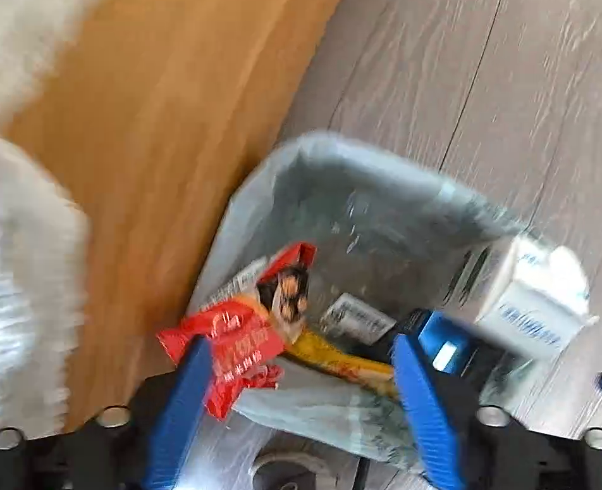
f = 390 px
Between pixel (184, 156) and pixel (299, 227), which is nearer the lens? Pixel (184, 156).
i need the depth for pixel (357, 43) Roughly 435 millimetres.
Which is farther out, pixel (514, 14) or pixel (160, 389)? Pixel (514, 14).
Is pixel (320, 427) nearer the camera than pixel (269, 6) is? No.
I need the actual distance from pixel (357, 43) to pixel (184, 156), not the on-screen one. Roughly 363 millimetres.
